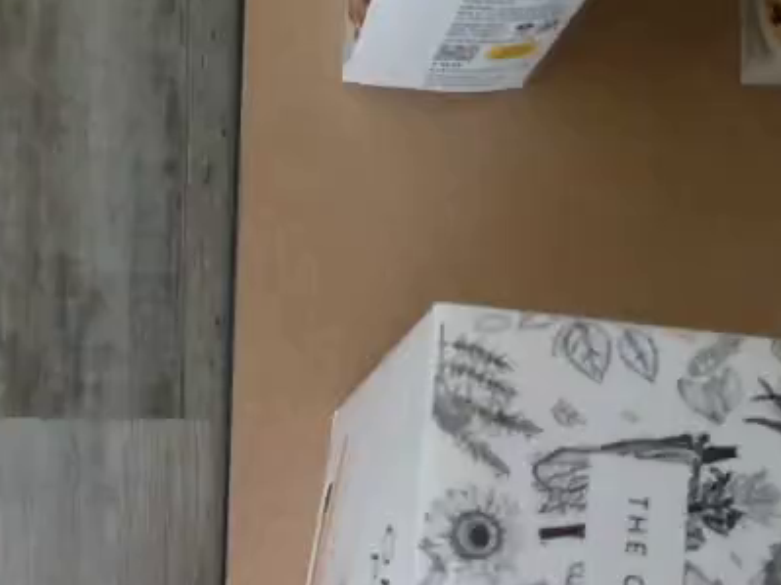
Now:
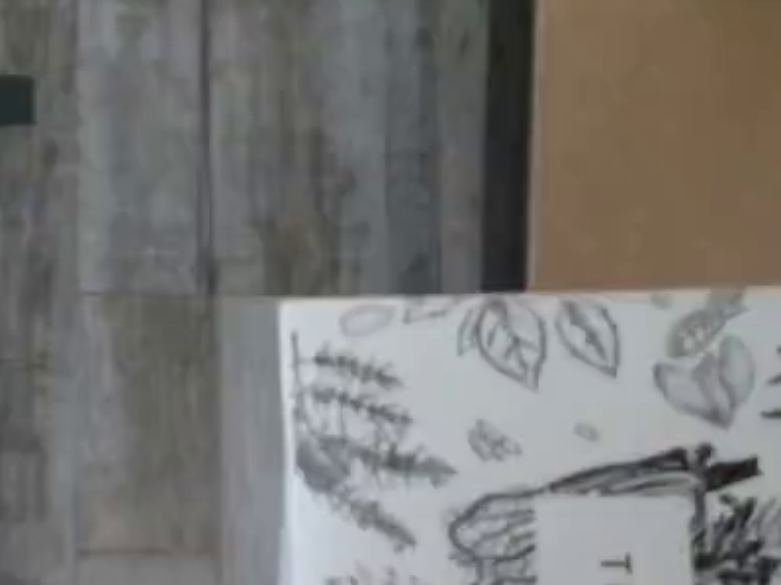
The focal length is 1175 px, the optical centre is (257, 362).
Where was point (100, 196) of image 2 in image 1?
out of view
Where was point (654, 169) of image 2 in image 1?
[351, 284]
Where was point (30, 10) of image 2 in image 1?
out of view
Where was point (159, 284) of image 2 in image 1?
out of view
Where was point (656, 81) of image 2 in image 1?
[352, 199]
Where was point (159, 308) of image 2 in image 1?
out of view
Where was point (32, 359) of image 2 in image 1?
out of view
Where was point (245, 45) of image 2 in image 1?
out of view
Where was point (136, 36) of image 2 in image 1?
out of view
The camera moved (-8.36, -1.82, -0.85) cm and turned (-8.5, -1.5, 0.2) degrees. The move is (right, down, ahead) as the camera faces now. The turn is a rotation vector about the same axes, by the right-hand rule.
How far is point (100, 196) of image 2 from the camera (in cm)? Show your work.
Match in image 1: out of view, so can't triangulate
Depth ~ 43.6 cm
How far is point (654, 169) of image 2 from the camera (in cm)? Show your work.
Match in image 1: (351, 284)
Lens distortion: small
With the camera's turn undone = (351, 284) rotated by (8.5, 1.5, -0.2) degrees = (384, 105)
Parallax in x = 384 - 654 = -270 px
Pixels from centre = 384 - 257 = 127 px
Depth = (focal length * move right - pixels from centre * move ahead) / parallax = (1175 * (-8.36) - 127 * (-0.85)) / (-270) = (-9823 - (-107.95)) / (-270) = -9715.05 / (-270) = 36.0 cm
